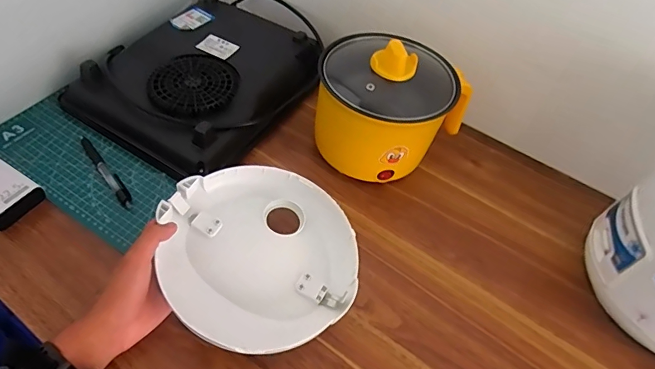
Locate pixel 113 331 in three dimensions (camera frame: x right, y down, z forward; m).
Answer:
(-0.193, 0.133, 0.367)

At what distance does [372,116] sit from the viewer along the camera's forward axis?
0.531 metres

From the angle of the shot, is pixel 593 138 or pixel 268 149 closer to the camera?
pixel 268 149

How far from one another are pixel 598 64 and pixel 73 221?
0.767 meters

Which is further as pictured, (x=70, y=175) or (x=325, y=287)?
(x=70, y=175)

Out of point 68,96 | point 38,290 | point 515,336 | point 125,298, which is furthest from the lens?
point 68,96

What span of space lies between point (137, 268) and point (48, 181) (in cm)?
24.2

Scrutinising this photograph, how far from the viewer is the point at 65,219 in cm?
47.6

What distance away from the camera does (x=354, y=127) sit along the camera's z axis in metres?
0.545

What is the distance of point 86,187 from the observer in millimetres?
513

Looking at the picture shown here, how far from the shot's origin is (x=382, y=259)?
1.685 feet

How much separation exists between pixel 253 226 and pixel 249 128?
0.162 meters

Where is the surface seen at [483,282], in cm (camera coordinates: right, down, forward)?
(17.9, 11.4, 52.0)

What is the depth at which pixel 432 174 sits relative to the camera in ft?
2.060

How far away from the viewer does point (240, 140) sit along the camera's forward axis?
0.572m

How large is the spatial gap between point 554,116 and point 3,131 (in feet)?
2.675

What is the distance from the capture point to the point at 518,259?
543mm

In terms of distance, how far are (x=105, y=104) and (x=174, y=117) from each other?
4.32 inches

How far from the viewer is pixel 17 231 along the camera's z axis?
0.463 meters

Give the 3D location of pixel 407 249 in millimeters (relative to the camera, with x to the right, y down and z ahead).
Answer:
(94, 79, 533)

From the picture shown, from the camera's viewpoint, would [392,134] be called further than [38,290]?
Yes

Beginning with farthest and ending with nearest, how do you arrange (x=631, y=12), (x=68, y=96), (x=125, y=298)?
(x=631, y=12) → (x=68, y=96) → (x=125, y=298)

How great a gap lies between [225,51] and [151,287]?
385mm
